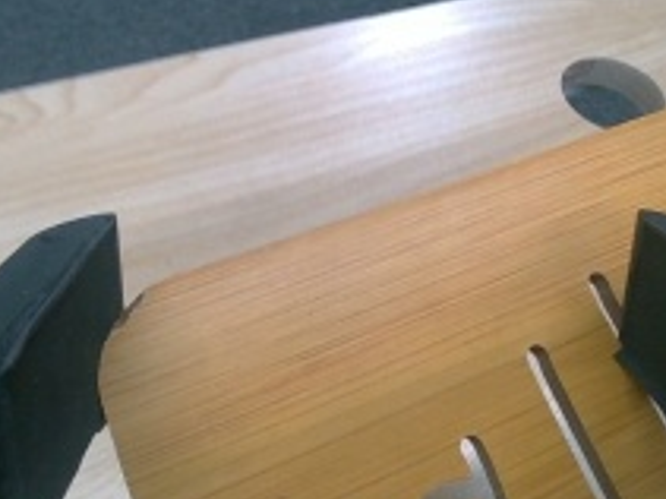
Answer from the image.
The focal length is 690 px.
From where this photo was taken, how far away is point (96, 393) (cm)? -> 8.2 cm
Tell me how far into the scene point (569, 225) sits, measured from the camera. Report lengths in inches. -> 3.9 in
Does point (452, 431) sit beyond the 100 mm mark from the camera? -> No
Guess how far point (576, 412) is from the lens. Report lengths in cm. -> 8.9 cm
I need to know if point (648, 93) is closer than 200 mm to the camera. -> No
